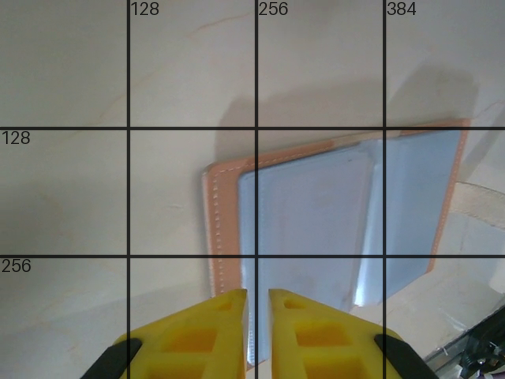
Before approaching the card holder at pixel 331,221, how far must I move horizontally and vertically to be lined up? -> right 32 millimetres / up 1 millimetre
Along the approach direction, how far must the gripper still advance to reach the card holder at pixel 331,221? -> 46 millimetres
